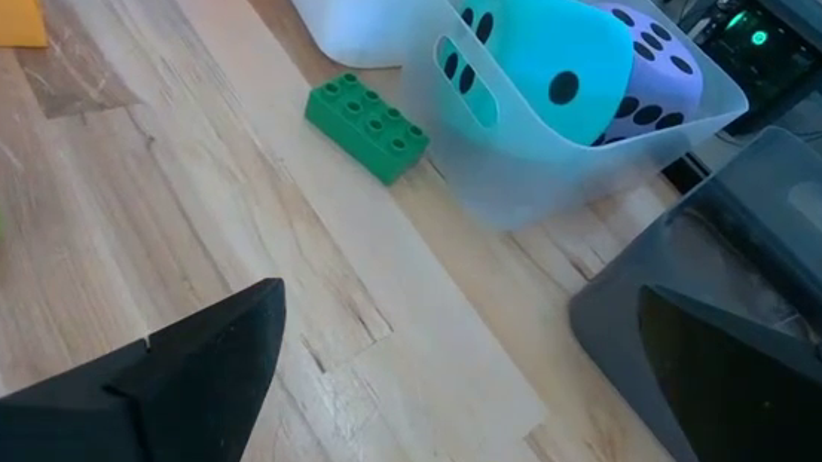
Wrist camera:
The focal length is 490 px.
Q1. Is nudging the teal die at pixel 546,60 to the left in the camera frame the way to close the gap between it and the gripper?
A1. Yes.

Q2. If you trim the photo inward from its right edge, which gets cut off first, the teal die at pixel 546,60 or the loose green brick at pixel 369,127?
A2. The teal die.

